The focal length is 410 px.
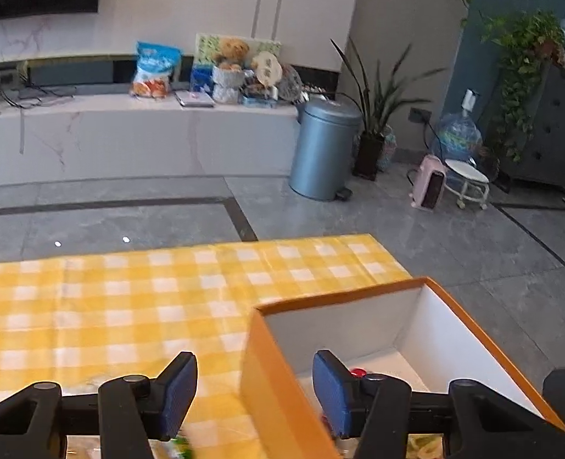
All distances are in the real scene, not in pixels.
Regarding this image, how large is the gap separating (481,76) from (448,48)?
1.034ft

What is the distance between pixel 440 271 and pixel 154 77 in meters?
1.359

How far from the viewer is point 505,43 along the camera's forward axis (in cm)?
197.2

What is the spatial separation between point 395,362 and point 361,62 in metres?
1.808

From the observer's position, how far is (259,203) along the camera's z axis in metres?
1.579

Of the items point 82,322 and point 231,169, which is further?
point 231,169

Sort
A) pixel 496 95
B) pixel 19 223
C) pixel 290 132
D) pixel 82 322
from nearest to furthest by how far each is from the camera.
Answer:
pixel 82 322 → pixel 19 223 → pixel 290 132 → pixel 496 95

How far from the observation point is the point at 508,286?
1.428 m

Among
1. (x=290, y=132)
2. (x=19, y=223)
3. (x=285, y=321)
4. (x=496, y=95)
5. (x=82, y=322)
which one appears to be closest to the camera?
(x=285, y=321)

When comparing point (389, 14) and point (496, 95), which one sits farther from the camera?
point (496, 95)

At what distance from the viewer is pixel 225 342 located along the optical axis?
0.433 m

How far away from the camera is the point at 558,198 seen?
2.669 m

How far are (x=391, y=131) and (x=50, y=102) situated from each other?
165.0 cm

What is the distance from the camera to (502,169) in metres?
2.373

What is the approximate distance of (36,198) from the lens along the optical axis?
133.1 centimetres

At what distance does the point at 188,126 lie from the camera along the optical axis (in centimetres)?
155.3

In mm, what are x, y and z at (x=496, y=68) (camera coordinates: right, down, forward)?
(1326, -1009, 2159)

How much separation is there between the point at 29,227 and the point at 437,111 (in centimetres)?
216.0

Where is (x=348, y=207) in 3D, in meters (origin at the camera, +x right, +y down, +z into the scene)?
(0.273, -0.094, 1.694)

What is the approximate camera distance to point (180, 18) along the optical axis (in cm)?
153.5

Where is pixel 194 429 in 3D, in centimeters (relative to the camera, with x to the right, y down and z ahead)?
(-7.8, 17.9, 33.3)

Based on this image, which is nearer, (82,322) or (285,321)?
(285,321)

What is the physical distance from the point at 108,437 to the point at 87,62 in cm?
178.6
